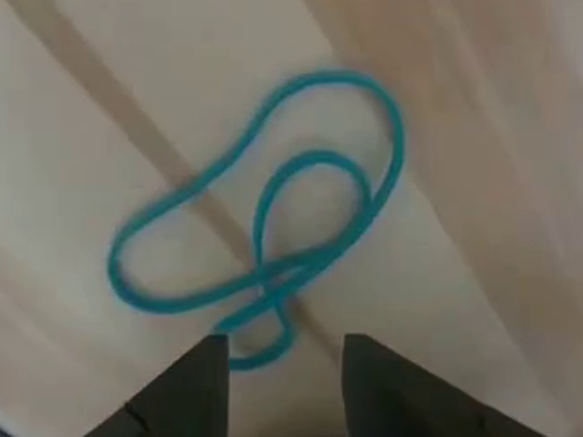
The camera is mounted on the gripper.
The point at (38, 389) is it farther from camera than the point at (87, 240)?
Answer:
Yes
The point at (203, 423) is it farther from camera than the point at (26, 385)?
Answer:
No
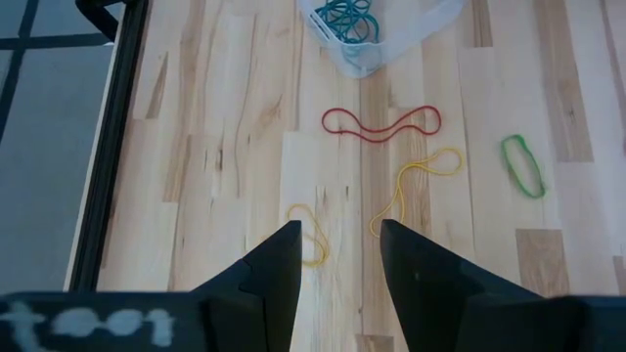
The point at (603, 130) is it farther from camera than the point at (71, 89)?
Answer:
No
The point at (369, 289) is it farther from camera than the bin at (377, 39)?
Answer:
No
